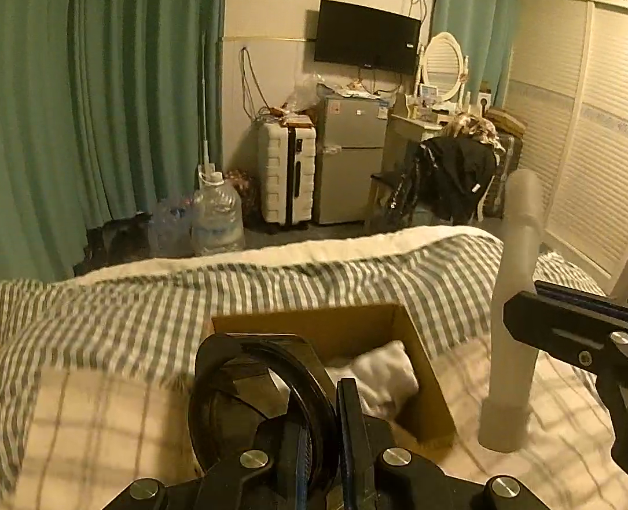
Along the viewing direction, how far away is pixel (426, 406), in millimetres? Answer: Maybe 310 millimetres.
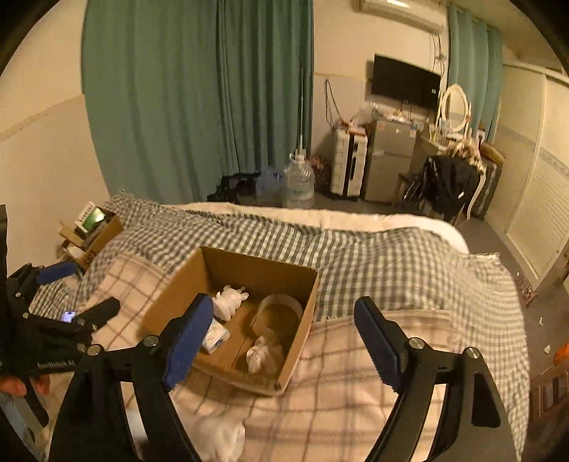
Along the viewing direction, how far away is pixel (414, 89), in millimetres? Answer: Maybe 1471 millimetres.
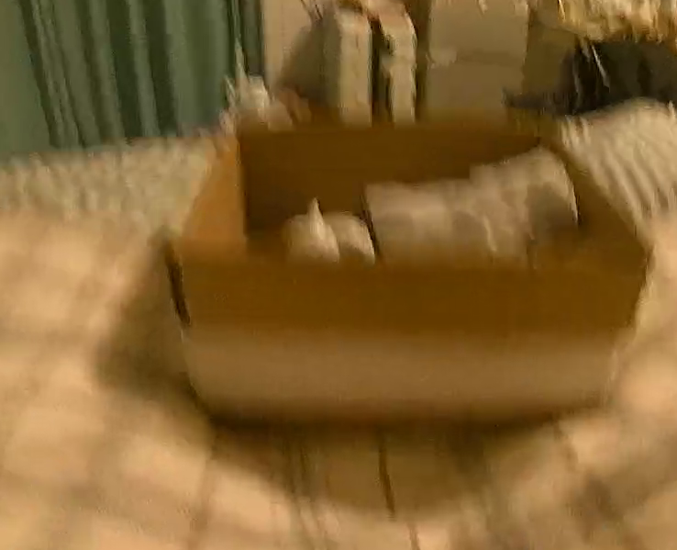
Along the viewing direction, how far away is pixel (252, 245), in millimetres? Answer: Maybe 408 millimetres.
